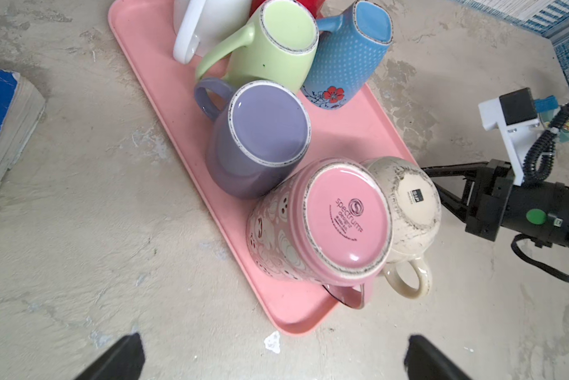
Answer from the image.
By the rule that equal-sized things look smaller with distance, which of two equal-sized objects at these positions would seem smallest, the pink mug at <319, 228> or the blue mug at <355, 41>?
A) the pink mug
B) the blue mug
B

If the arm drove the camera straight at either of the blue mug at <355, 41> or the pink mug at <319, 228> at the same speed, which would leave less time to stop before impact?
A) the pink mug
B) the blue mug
A

